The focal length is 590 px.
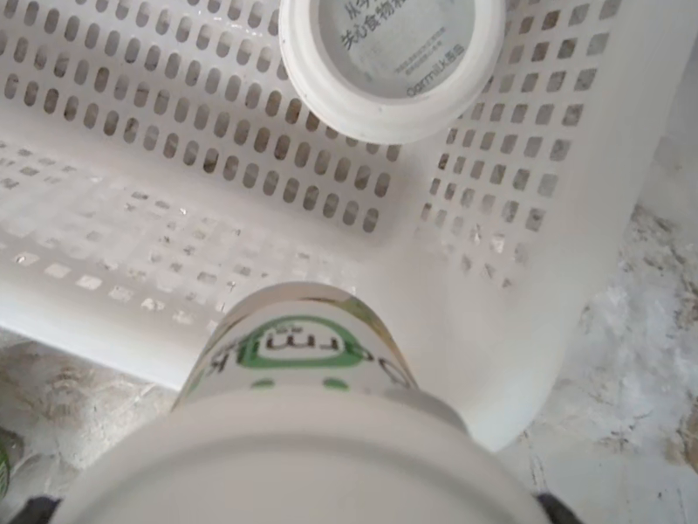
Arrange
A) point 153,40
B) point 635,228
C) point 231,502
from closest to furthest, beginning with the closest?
point 231,502 < point 153,40 < point 635,228

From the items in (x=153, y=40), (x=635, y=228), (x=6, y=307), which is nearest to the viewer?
(x=6, y=307)

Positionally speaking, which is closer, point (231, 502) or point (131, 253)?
point (231, 502)

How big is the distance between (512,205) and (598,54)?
0.049 m

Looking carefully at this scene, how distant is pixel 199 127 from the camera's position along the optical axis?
0.844 feet

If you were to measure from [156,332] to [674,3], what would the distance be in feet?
0.531

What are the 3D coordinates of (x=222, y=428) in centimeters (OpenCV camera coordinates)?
(-1.5, 1.8, 7.1)

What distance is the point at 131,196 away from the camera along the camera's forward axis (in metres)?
0.236

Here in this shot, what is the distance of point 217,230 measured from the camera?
23.8 cm

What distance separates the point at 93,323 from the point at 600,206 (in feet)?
0.470

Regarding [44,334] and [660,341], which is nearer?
[44,334]

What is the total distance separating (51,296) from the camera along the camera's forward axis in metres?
0.162

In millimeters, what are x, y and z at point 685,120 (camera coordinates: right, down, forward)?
(148, -60, 272)

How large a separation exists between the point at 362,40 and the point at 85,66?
14.5 centimetres

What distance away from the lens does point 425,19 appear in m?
0.178

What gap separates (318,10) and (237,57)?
85 millimetres

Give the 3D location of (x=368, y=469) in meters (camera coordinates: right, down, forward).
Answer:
(0.002, 0.021, 0.069)

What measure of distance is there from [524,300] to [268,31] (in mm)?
155

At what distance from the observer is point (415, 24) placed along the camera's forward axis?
178 millimetres

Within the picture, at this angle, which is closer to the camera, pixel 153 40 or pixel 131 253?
pixel 131 253

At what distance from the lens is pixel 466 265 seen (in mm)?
208

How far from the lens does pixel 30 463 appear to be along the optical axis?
0.279 m

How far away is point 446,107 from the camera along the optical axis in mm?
178
